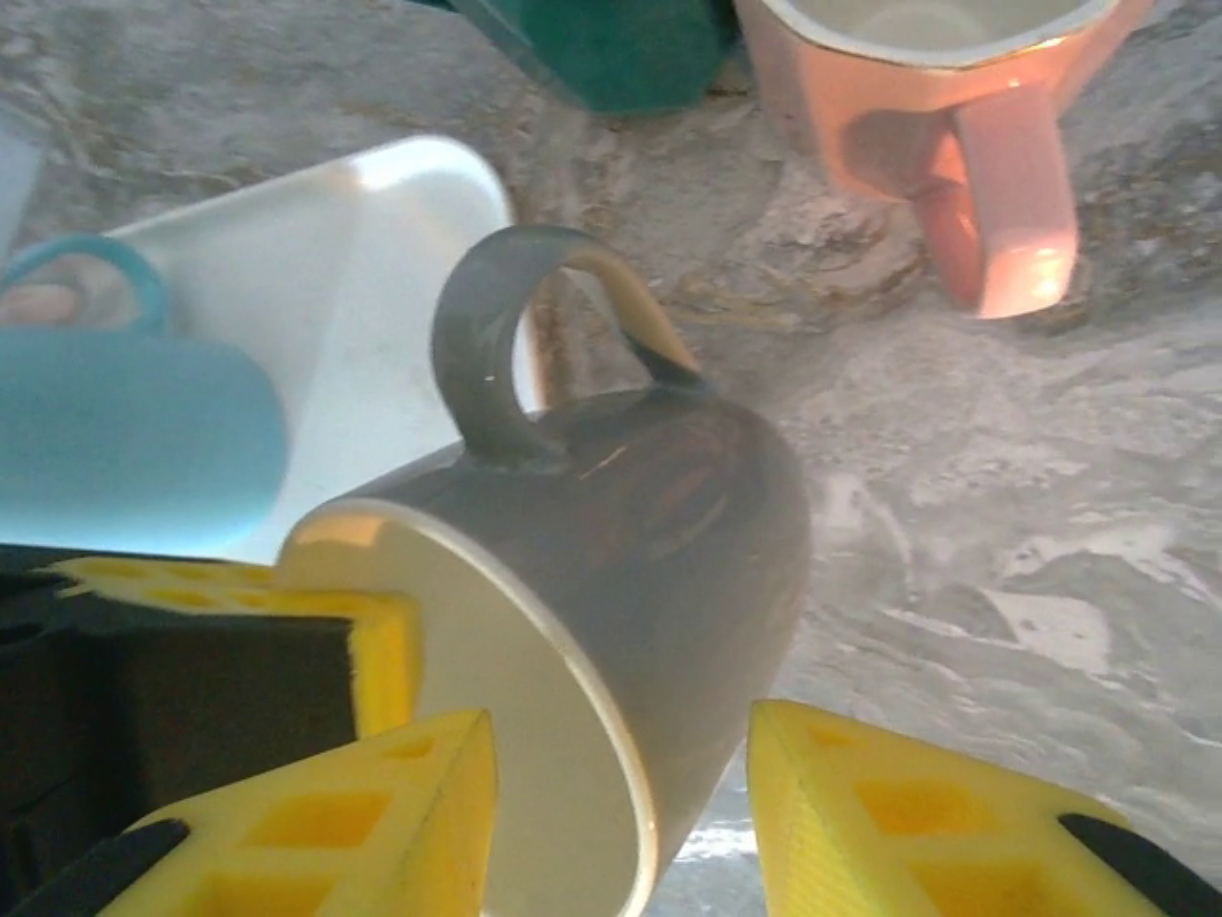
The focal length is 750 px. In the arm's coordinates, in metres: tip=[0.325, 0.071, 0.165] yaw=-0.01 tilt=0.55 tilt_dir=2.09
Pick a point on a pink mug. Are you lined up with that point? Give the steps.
Pink mug: at (936, 98)
Spot straight below the gripper: (634, 726)
Offset right in the picture ≈ 0.045 m
Offset up in the picture ≈ 0.097 m
Picture right, in the arm's axes = (cos(yaw), sin(yaw)) = (cos(-0.01), sin(-0.01)) = (1.000, -0.010)
Picture up, in the arm's axes = (-sin(yaw), cos(yaw)) = (0.010, 1.000)
Move = offset right × picture right + offset up × picture up = 0.045 × (1.000, -0.010) + 0.097 × (0.010, 1.000) = (0.046, 0.097) m
Target = tip + move = (0.325, 0.071) + (0.046, 0.097) = (0.371, 0.168) m
Length of the move = √(0.046² + 0.097²) = 0.107 m
Lined up (within 0.02 m)? 0.107 ≥ 0.02, so no
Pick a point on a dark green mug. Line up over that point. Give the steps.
Dark green mug: at (611, 39)
Spot straight below the gripper: (634, 726)
Offset right in the picture ≈ -0.024 m
Offset up in the picture ≈ 0.143 m
Picture right, in the arm's axes = (cos(yaw), sin(yaw)) = (cos(-0.01), sin(-0.01)) = (1.000, -0.010)
Picture up, in the arm's axes = (-sin(yaw), cos(yaw)) = (0.010, 1.000)
Move = offset right × picture right + offset up × picture up = -0.024 × (1.000, -0.010) + 0.143 × (0.010, 1.000) = (-0.023, 0.143) m
Target = tip + move = (0.325, 0.071) + (-0.023, 0.143) = (0.302, 0.214) m
Length of the move = √((-0.023)² + 0.143²) = 0.145 m
Lined up before the move (within 0.02 m)? 0.145 ≥ 0.02, so no
